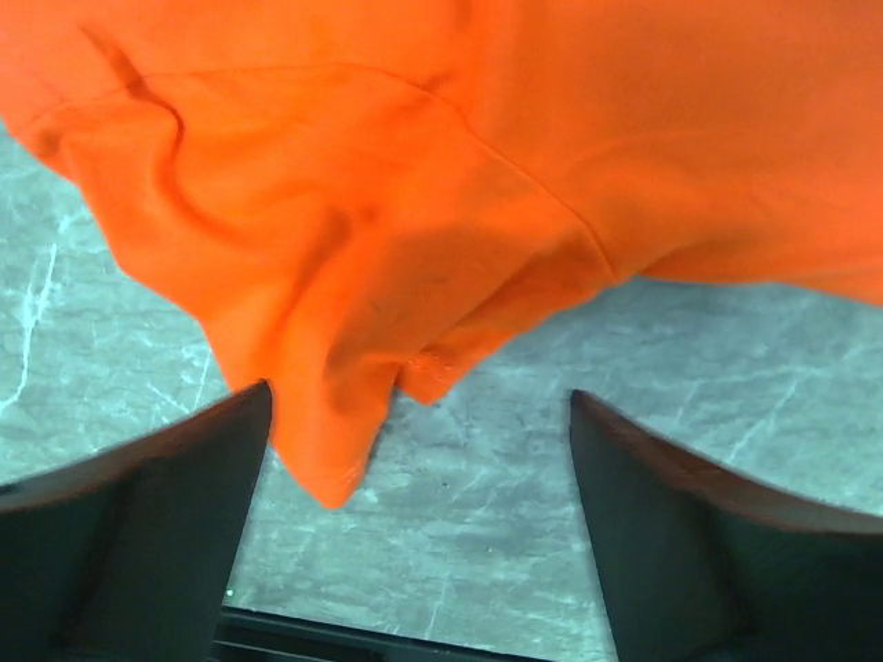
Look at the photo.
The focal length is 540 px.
The orange t-shirt @ 369,189 has a depth from the camera of 6 in.
To reach the orange t-shirt @ 369,189, the hand has to go left.
